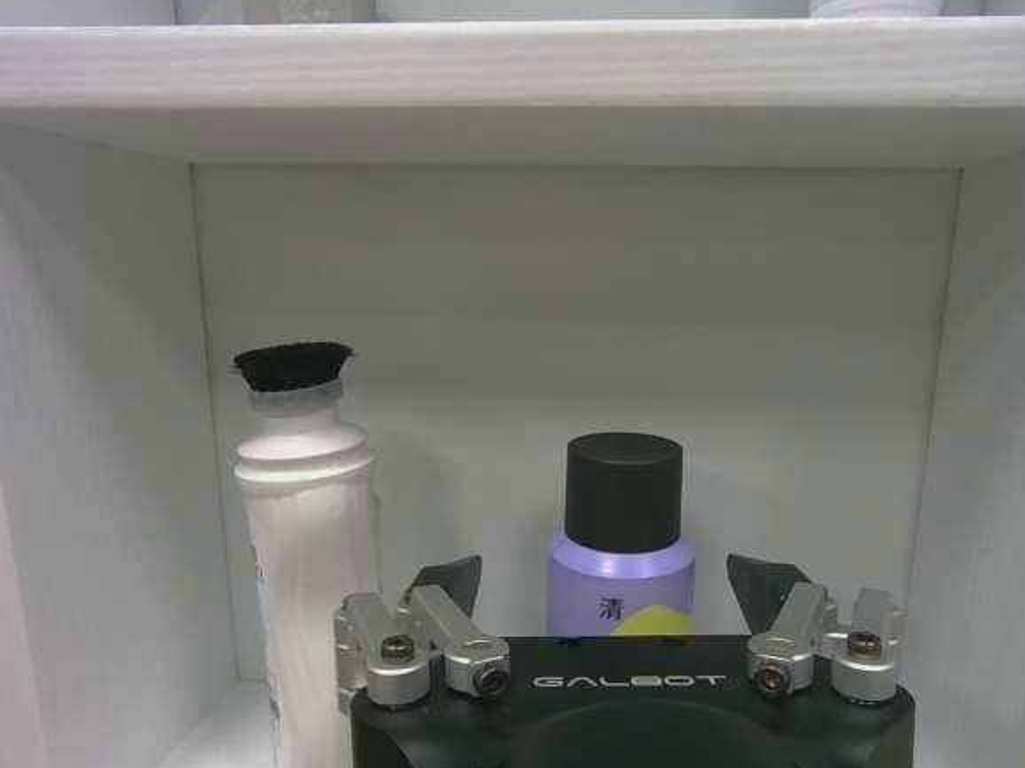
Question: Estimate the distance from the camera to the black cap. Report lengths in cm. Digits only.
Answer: 18.9

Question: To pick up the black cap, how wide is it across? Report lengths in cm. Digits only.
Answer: 3.2

